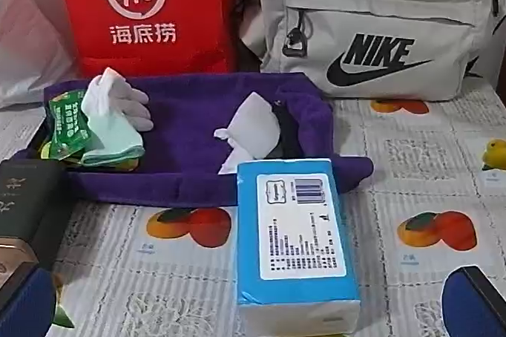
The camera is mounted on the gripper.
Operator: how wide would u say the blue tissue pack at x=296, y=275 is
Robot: approximately 8.6cm
